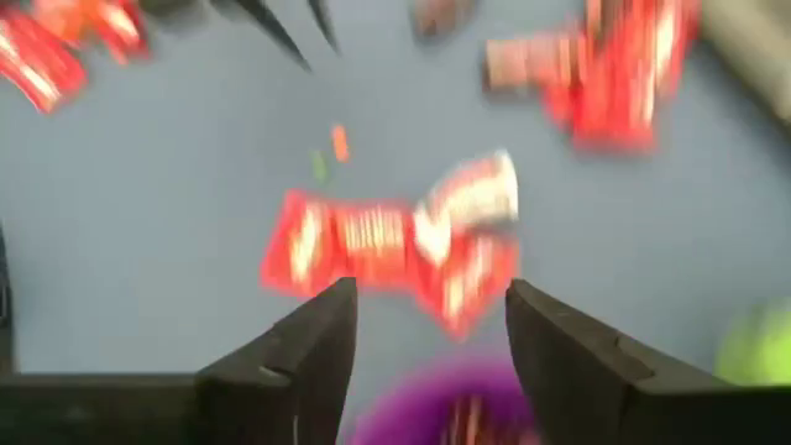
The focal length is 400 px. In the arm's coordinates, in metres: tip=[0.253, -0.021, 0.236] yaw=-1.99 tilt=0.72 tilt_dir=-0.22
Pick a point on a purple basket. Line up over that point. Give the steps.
Purple basket: pixel (408, 419)
Spot straight below the gripper: (460, 343)
Offset right in the image ≈ -0.044 m
Offset up in the image ≈ -0.058 m
Image right, in the arm's axes = (cos(yaw), sin(yaw)) = (cos(-1.99), sin(-1.99)) = (-0.407, -0.913)
Image up, in the arm's axes = (-sin(yaw), cos(yaw)) = (0.913, -0.407)
Move = offset right · image right + offset up · image up = -0.044 · (-0.407, -0.913) + (-0.058) · (0.913, -0.407) = (-0.035, 0.064) m
Goal = tip + move = (0.253, -0.021) + (-0.035, 0.064) = (0.218, 0.043) m
Length of the move = √((-0.035)² + 0.064²) = 0.073 m
Already lined up (within 0.02 m)? 0.073 ≥ 0.02, so no
